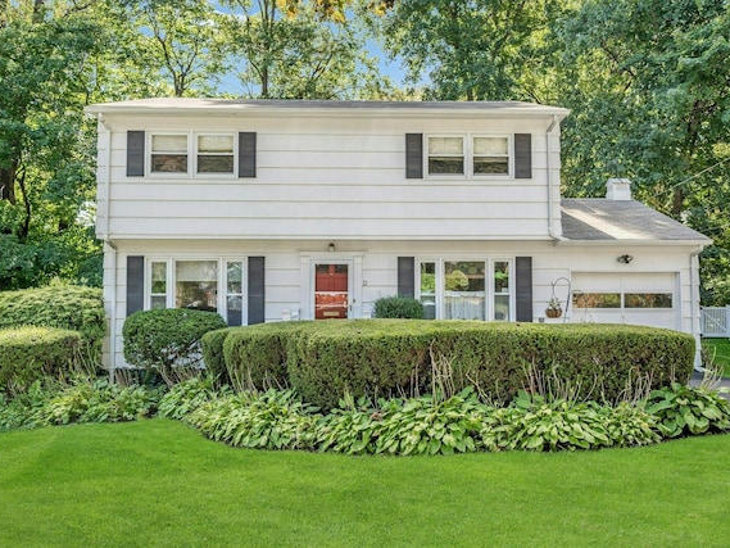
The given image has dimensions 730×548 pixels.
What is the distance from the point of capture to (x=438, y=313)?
11.5 meters

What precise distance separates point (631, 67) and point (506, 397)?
16252mm

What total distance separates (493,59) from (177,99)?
12.2 metres

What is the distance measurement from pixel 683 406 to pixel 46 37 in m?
17.3

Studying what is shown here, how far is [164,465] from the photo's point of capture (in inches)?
211

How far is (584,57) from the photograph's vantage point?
19059 mm

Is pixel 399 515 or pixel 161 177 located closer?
pixel 399 515

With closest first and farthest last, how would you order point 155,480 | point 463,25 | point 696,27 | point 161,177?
1. point 155,480
2. point 161,177
3. point 696,27
4. point 463,25

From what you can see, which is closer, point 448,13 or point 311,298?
point 311,298

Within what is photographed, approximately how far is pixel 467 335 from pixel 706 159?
61.1 feet

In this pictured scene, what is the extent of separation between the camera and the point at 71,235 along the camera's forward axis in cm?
1741

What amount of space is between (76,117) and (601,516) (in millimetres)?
17308

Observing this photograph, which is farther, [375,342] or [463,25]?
[463,25]

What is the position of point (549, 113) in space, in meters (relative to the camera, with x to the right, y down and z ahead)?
(3.52, -3.05, 11.02)

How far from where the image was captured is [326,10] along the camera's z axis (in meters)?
5.15

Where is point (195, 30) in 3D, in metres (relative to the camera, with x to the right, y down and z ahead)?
(-6.06, -8.74, 21.14)

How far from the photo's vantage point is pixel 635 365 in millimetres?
6374

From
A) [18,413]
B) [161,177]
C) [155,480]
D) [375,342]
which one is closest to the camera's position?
[155,480]

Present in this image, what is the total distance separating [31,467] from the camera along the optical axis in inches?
213

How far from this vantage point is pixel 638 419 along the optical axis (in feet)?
19.3

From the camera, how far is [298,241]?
11.4 m

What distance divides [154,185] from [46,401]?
466 centimetres

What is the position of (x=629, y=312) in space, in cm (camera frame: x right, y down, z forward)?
(544, 79, 1187)
